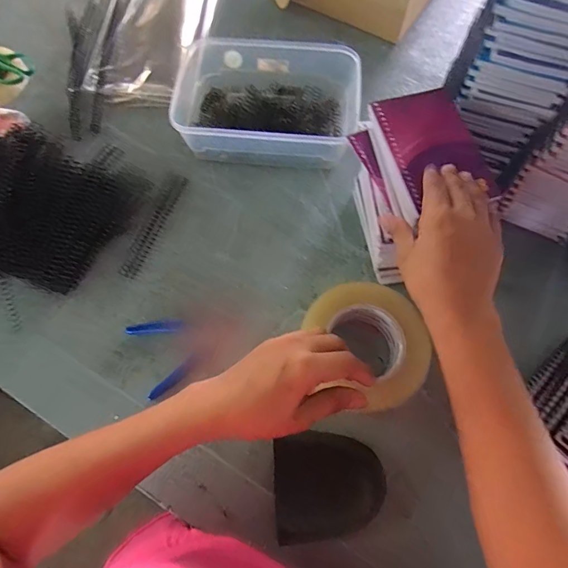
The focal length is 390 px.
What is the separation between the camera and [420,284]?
0.292 meters

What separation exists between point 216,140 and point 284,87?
152 millimetres

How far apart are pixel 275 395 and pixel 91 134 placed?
495mm

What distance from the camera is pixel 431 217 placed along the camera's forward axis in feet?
0.963

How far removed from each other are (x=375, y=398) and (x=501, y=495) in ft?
0.524

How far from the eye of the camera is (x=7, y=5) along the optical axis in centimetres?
67.2

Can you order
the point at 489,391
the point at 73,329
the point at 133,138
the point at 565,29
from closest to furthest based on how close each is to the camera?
the point at 489,391, the point at 565,29, the point at 73,329, the point at 133,138

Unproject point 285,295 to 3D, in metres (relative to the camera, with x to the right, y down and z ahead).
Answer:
(0.002, 0.014, 0.470)

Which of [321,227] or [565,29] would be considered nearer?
[565,29]

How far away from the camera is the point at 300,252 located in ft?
1.608

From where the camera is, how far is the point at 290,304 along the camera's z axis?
0.465 meters

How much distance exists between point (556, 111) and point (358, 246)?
0.237 meters

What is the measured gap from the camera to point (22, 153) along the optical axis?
0.468 meters

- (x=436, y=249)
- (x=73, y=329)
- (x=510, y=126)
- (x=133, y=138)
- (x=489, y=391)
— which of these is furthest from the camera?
(x=133, y=138)

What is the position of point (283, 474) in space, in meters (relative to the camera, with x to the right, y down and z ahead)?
(0.000, 0.182, 0.375)

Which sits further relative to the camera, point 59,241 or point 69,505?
point 59,241

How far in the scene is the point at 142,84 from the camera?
0.602 meters

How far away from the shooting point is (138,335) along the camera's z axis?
17.62 inches

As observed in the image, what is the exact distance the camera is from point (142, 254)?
485mm

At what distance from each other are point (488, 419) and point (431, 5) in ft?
2.372

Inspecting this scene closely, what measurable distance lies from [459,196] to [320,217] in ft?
0.722

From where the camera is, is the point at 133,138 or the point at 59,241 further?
the point at 133,138

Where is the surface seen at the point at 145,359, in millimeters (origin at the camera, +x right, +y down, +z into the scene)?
(-156, 85, 442)
